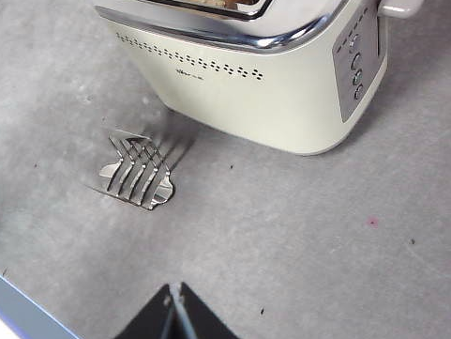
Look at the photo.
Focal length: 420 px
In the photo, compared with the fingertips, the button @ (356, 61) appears higher.
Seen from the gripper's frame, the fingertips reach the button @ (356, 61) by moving 15 cm right, 6 cm up and 27 cm forward.
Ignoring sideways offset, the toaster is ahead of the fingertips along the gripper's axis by 23 cm.
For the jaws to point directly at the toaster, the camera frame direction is up.
